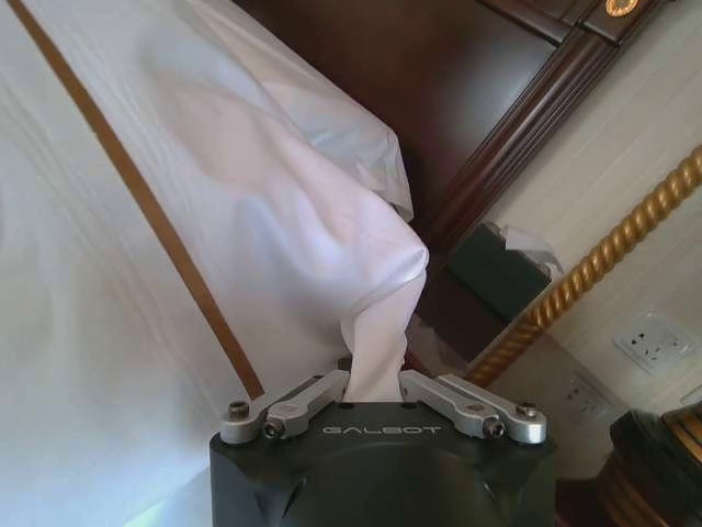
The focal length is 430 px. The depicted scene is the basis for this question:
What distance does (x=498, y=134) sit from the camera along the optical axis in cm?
62.5

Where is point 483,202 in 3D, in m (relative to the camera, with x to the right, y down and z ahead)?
(0.212, -0.099, 0.668)

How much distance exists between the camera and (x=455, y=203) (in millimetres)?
680

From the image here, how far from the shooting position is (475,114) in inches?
25.30

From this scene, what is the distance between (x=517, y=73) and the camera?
601 millimetres

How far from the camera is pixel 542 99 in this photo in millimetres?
583

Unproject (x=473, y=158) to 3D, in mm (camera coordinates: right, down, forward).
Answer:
(193, -164, 652)

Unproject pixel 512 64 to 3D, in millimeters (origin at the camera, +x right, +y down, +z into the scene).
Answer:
(234, -285, 600)

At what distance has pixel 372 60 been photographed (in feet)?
2.314

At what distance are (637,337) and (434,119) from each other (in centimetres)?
47.3

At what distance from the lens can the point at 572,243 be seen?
695 millimetres

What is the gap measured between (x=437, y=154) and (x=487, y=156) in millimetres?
81

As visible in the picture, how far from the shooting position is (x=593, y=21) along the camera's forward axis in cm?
53.3

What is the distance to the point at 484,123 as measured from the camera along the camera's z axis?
0.638 metres

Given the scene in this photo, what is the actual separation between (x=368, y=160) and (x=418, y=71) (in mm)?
157
